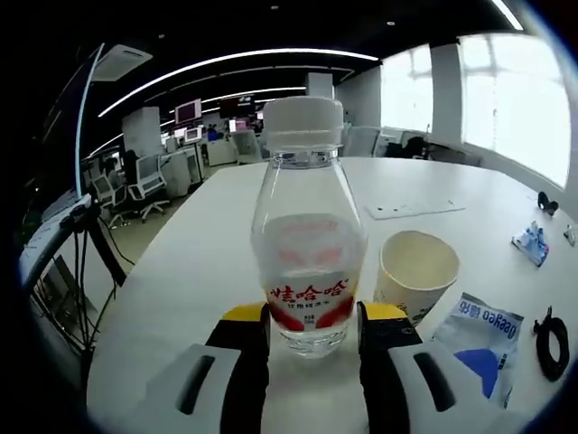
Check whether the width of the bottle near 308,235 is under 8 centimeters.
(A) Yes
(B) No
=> A
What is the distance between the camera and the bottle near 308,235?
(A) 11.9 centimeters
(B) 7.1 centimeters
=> B
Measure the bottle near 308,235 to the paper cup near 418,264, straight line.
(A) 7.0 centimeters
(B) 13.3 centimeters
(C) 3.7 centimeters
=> B
